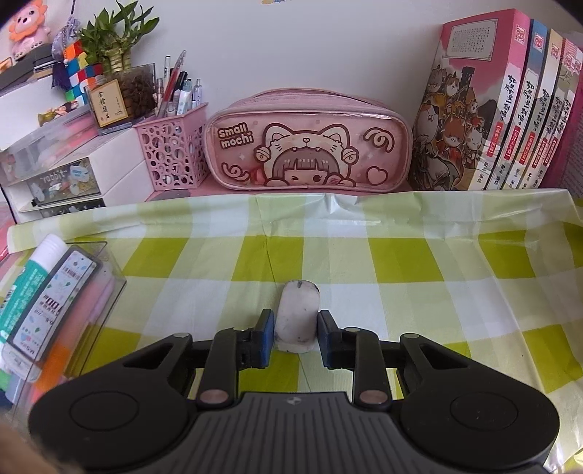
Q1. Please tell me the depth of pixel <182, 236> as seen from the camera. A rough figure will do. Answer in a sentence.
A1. From the viewpoint of this photo, pixel <182, 236> is 0.25 m away.

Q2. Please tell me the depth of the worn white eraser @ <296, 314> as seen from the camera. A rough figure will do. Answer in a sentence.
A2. From the viewpoint of this photo, the worn white eraser @ <296, 314> is 0.14 m away.

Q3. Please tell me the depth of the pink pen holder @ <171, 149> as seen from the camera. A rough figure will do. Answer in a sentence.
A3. From the viewpoint of this photo, the pink pen holder @ <171, 149> is 0.29 m away.

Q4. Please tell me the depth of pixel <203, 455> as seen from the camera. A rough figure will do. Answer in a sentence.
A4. From the viewpoint of this photo, pixel <203, 455> is 0.04 m away.

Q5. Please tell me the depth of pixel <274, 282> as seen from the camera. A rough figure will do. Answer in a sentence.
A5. From the viewpoint of this photo, pixel <274, 282> is 0.20 m away.

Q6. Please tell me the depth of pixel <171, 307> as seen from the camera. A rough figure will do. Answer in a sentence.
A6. From the viewpoint of this photo, pixel <171, 307> is 0.18 m away.

